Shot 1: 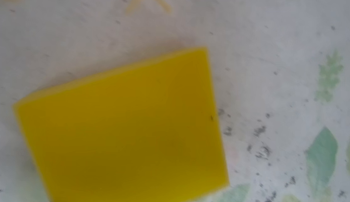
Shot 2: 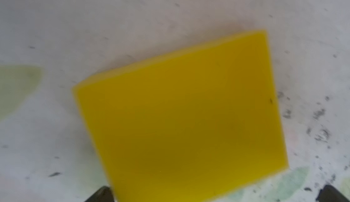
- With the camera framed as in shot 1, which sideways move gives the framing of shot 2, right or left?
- left
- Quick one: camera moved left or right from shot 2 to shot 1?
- right
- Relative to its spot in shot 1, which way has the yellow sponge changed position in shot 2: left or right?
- right
